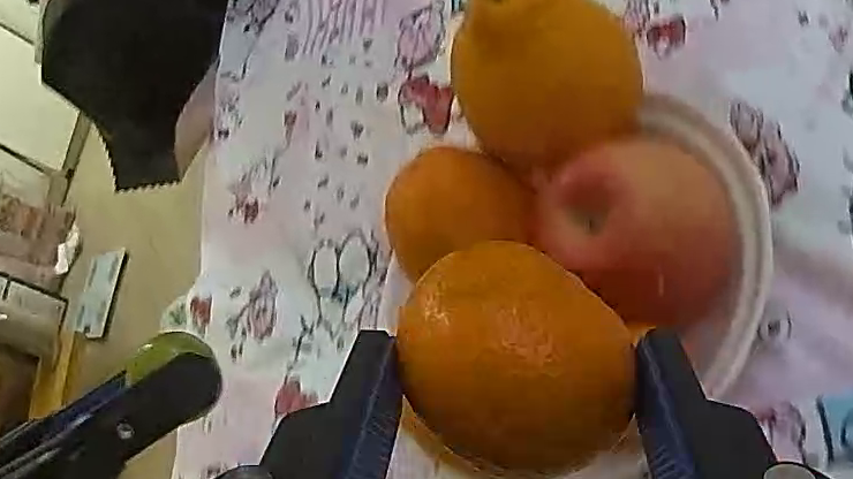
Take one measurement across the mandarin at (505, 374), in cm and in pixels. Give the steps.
True size ≈ 3.5 cm
Opposite edges: (445, 447), (581, 284)
Size in the image = √((581 − 445)² + (447 − 284)²) = 212 px
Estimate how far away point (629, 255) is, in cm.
25.6
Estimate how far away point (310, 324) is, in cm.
42.0
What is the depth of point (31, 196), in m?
2.135
